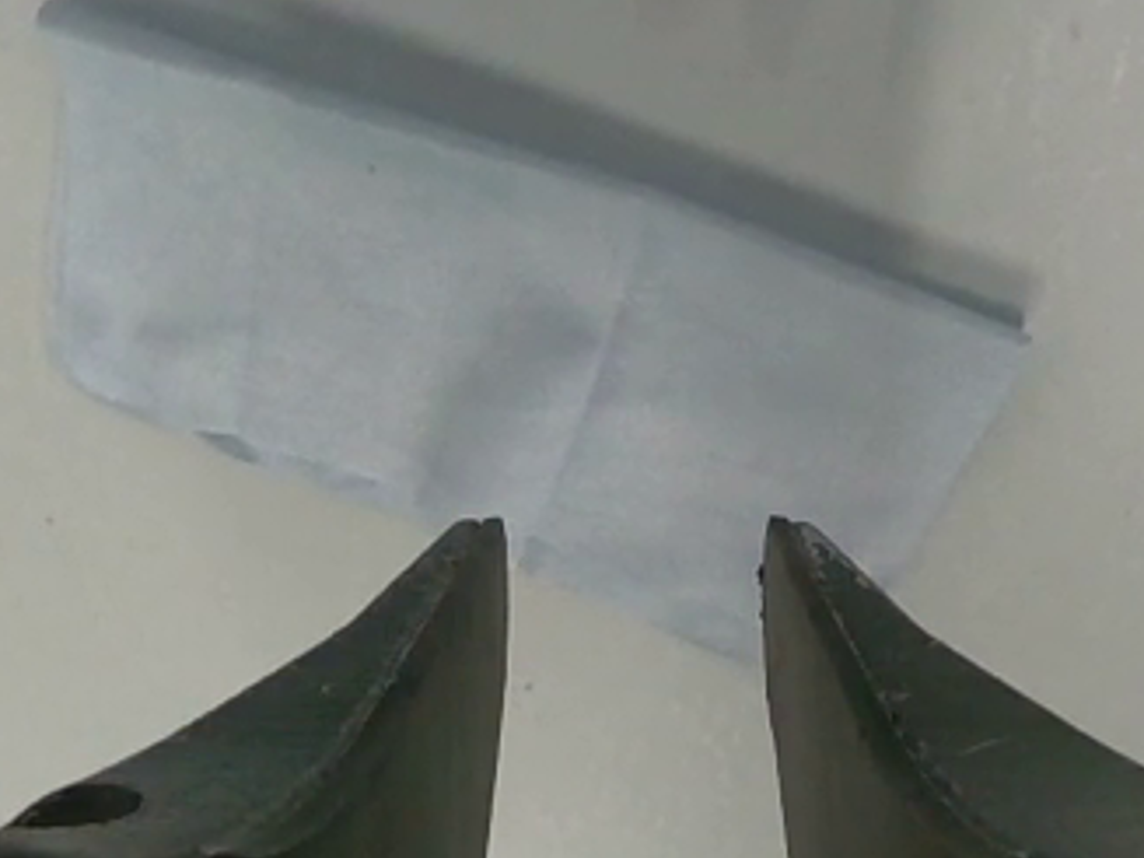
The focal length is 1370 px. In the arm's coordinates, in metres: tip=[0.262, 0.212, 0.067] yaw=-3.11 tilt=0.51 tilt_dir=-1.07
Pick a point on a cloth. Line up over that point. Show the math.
Cloth: pixel (411, 316)
Spot straight below the gripper: (722, 372)
Offset right in the image ~ -0.046 m
Offset up in the image ~ 0.004 m
Image right, in the arm's axes = (cos(yaw), sin(yaw)) = (cos(-3.11), sin(-3.11)) = (-1.000, -0.032)
Image up, in the arm's axes = (-sin(yaw), cos(yaw)) = (0.032, -1.000)
Move = offset right * image right + offset up * image up = -0.046 * (-1.000, -0.032) + 0.004 * (0.032, -1.000) = (0.046, -0.003) m
Goal = tip + move = (0.262, 0.212) + (0.046, -0.003) = (0.308, 0.209) m
Length of the move = sqrt(0.046**2 + (-0.003)**2) = 0.046 m
Lined up before moving (within 0.02 m)? 0.046 >= 0.02, so no
